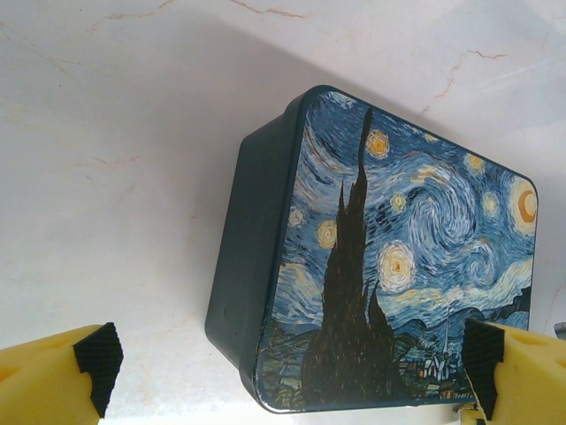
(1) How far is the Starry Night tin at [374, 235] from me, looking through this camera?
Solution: About 14.7 centimetres from the camera.
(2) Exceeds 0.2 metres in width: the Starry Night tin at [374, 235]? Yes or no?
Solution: no
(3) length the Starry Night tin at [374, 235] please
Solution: It's 17.8 centimetres long.
